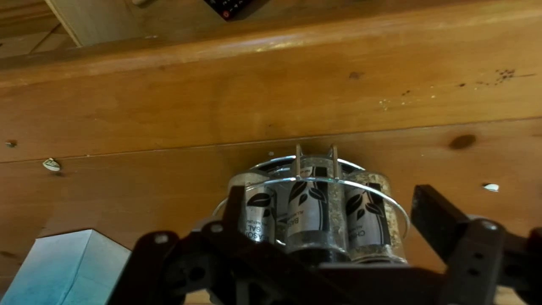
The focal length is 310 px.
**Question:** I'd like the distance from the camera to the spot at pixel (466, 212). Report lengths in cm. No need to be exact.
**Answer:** 32

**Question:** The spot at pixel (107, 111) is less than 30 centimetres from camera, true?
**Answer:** yep

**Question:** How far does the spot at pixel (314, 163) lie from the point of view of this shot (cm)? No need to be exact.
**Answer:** 23

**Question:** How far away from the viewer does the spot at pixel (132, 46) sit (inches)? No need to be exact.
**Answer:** 8

